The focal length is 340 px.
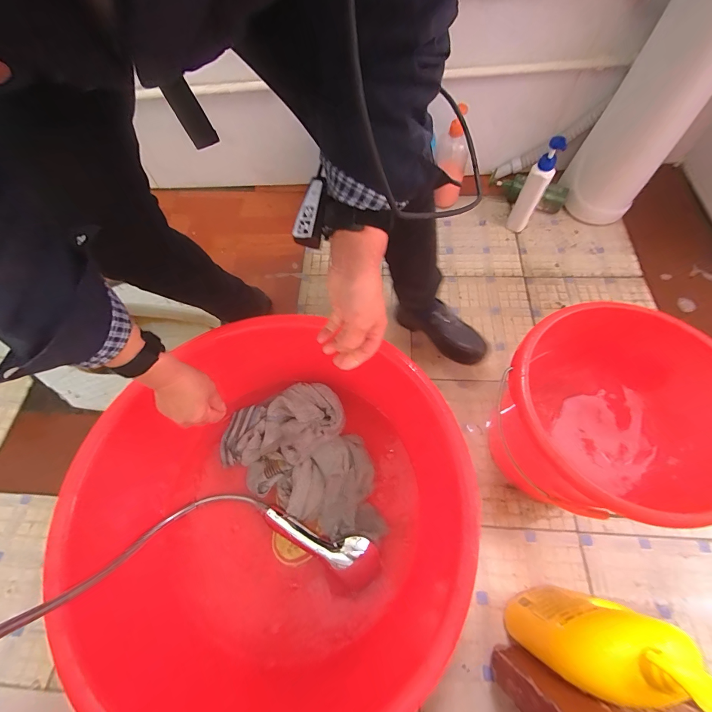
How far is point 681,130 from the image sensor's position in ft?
2.354

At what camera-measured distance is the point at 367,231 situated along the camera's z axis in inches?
13.03

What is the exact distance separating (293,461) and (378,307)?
42.7 cm

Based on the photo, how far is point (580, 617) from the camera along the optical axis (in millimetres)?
423

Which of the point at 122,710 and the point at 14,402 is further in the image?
the point at 14,402

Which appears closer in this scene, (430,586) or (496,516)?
(430,586)

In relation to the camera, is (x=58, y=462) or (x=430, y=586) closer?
(x=430, y=586)

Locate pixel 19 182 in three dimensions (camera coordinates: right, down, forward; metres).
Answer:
(-0.264, -0.136, 0.263)

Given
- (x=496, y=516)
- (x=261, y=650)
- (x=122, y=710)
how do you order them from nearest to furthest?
(x=122, y=710) < (x=261, y=650) < (x=496, y=516)

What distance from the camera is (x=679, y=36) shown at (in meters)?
0.641

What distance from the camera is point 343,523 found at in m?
0.609

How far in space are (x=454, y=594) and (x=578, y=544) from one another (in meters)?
0.327

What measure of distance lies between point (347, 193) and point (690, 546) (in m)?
0.838

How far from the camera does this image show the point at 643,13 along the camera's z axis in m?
0.671

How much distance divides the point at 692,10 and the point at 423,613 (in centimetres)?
115.0

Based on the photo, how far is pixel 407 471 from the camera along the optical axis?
0.628 m

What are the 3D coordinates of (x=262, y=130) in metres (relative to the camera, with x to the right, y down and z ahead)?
(-0.246, -0.592, 0.885)

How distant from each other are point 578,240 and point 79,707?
126.3 centimetres

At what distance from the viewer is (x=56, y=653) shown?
407mm

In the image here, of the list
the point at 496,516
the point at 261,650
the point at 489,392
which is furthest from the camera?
the point at 489,392

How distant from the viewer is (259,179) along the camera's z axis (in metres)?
0.972

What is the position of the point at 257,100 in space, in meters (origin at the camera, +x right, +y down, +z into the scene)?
(-0.247, -0.642, 0.846)

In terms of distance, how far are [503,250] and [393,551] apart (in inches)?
30.74
